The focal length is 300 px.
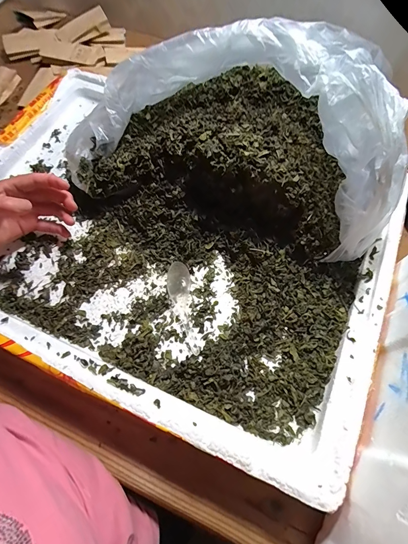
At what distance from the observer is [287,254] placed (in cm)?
37.8

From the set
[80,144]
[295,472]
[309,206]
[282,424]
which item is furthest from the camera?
[80,144]

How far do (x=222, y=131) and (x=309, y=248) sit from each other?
17.8 centimetres

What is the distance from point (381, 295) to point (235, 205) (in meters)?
0.207

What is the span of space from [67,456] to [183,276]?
0.232 m

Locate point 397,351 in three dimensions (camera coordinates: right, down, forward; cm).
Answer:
(19.8, 8.1, 30.1)

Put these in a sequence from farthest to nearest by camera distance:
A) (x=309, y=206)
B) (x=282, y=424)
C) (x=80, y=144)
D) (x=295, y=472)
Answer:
(x=80, y=144), (x=309, y=206), (x=282, y=424), (x=295, y=472)

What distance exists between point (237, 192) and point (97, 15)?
0.559 metres

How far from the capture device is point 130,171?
0.396 metres

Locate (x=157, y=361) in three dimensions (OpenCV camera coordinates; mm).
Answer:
(-54, 106, 348)

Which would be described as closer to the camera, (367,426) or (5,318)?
(367,426)

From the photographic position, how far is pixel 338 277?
0.375 metres

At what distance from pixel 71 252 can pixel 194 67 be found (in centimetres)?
28.5

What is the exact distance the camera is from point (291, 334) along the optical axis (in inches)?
14.11

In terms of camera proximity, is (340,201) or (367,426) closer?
(367,426)

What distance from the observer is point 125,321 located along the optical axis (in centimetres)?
36.9

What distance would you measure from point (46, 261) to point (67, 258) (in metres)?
0.029

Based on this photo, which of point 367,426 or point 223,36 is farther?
point 223,36

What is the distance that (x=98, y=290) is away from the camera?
38.6cm

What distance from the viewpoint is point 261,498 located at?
31.7 cm

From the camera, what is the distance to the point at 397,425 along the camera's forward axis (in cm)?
25.7

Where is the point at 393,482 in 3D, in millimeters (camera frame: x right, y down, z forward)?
(145, 161, 223)

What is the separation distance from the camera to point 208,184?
37.9cm
